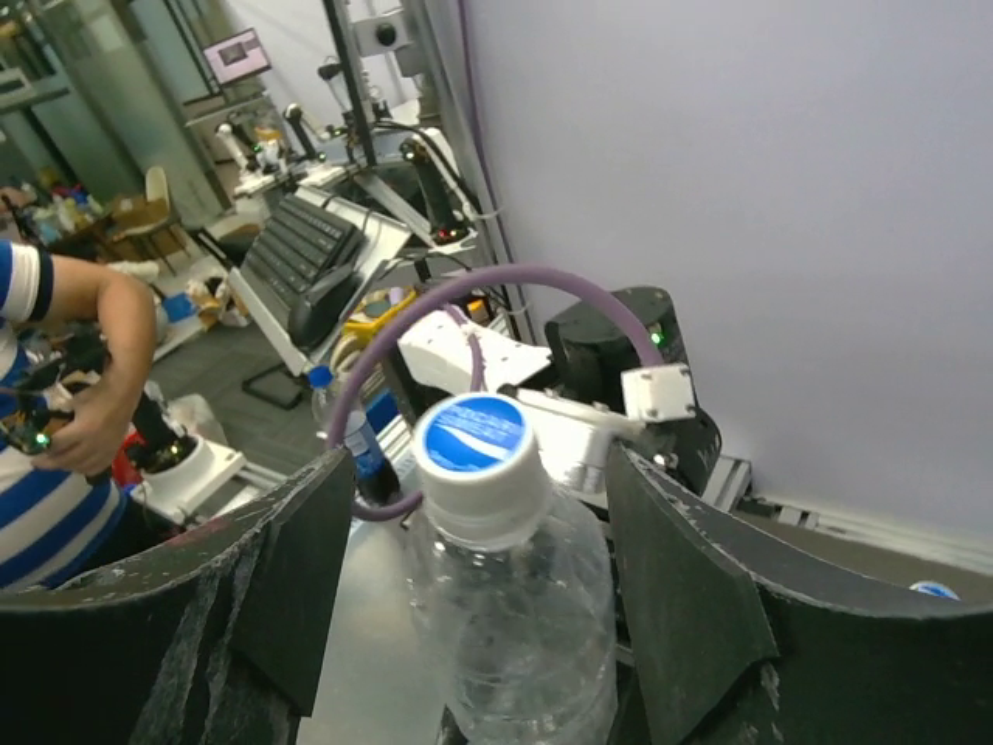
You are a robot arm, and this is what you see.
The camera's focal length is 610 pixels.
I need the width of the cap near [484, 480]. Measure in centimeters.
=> approx. 2.9 cm
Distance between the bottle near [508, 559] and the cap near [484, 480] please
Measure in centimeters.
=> approx. 2.6 cm
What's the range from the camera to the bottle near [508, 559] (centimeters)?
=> approx. 14.7 cm
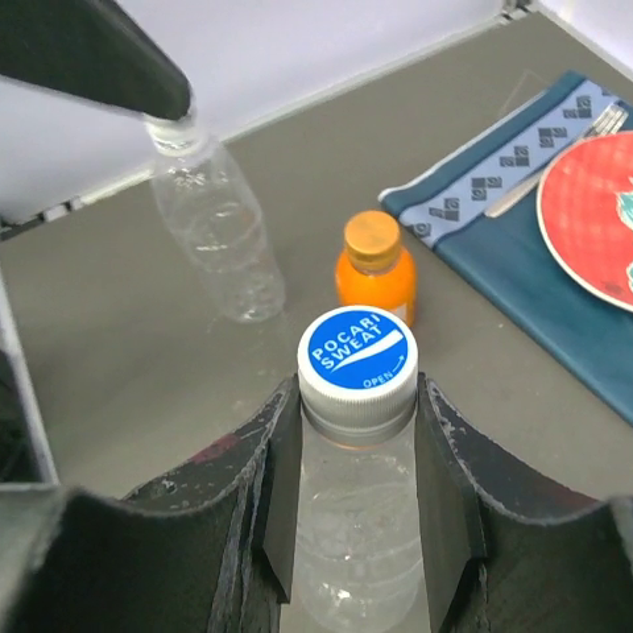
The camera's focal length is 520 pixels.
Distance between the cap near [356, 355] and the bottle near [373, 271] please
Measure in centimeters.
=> approx. 24.9 cm
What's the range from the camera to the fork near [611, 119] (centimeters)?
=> approx. 56.1 cm
